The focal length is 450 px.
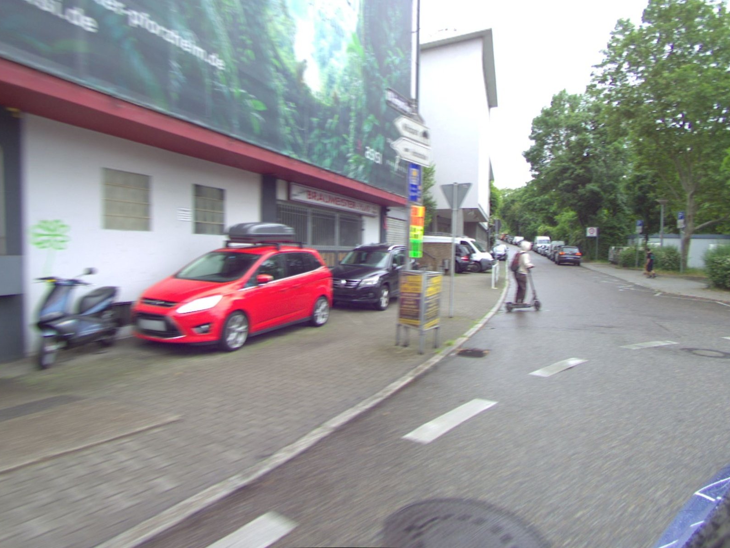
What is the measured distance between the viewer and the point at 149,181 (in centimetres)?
813

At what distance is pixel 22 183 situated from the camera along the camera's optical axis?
6015mm

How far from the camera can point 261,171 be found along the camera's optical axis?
10691 mm

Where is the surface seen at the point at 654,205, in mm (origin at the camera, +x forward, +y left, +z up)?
(34200, -21177, 4816)

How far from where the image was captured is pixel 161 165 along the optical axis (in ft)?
27.2

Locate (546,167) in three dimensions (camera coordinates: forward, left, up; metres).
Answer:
(45.74, -17.95, 10.19)

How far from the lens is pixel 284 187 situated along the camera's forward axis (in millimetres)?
12063

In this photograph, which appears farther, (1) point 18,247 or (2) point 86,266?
(2) point 86,266

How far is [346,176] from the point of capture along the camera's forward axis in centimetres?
1310

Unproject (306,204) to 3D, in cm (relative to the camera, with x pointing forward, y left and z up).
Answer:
(1325, 174, 197)

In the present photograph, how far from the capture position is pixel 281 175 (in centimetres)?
1136

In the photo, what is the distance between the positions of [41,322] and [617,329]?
10.3m

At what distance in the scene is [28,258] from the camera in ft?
19.5

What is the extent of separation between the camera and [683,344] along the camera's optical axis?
8381 mm

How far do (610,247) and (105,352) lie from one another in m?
47.0

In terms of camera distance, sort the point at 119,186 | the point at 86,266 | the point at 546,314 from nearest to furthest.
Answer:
the point at 86,266 < the point at 119,186 < the point at 546,314

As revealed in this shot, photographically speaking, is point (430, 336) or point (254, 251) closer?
point (254, 251)

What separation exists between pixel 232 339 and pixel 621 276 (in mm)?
24755

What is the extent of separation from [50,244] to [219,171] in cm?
398

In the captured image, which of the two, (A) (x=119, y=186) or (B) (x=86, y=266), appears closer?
(B) (x=86, y=266)

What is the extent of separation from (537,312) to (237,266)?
7.99 metres

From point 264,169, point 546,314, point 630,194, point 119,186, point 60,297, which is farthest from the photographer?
point 630,194

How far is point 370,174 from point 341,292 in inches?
184
